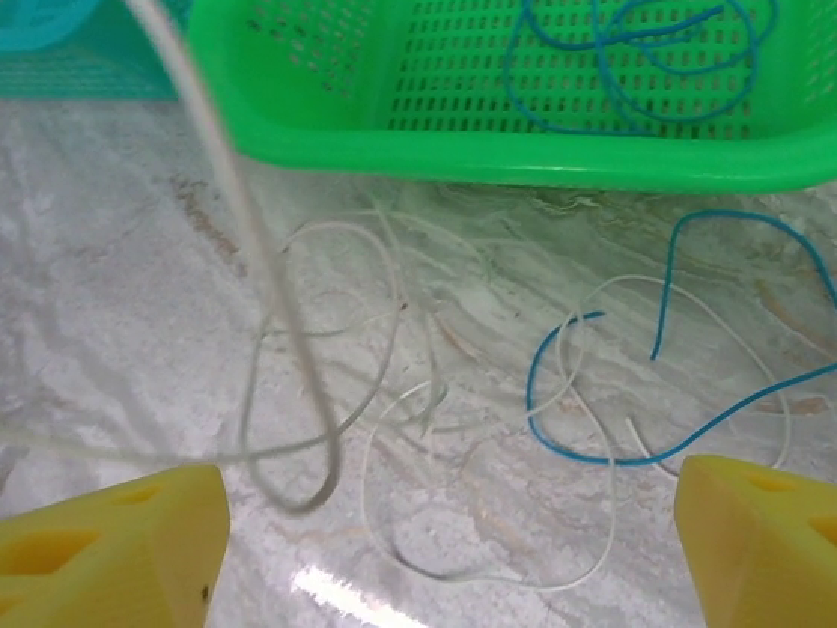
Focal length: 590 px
**Question:** What's the remaining forward stroke to the green plastic basket seen at (x=350, y=29) in m? Roughly is fine. Return JSON.
**Answer:** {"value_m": 0.25}

**Question:** What's the distance from the claw tips to the teal basket seen at (x=45, y=29) in m? Roughly is fine. Return JSON.
**Answer:** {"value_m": 0.27}

**Question:** Camera view: the green plastic basket seen at (x=350, y=29) left or right of the gripper? Return JSON.
**Answer:** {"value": "left"}

